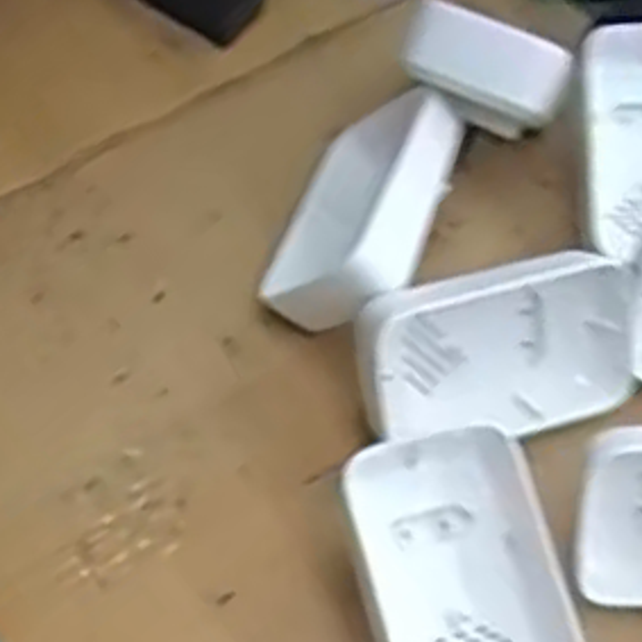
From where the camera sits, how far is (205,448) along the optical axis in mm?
458

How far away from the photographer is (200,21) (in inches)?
22.12

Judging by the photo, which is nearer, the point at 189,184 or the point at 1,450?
the point at 1,450

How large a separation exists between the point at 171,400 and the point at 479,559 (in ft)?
0.404

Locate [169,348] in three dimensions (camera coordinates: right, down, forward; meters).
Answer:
(-0.056, 0.010, 0.481)

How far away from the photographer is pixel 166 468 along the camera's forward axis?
45.2 centimetres

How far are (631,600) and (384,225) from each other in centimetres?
14.9

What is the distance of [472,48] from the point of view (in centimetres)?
47.8

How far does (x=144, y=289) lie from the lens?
493 millimetres

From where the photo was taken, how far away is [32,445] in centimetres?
45.4

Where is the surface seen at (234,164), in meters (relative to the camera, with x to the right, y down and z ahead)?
(-0.035, -0.063, 0.528)

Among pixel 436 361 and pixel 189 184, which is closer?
pixel 436 361

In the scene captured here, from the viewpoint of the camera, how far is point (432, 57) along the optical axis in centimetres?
47.8

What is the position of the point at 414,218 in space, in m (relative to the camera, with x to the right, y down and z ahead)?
(0.032, -0.036, 0.464)

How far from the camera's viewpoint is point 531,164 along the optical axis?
543mm

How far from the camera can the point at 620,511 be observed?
446 millimetres

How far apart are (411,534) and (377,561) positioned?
14 millimetres

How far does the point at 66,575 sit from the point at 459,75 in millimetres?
226

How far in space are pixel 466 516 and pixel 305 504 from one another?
2.24 inches

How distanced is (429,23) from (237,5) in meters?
0.123
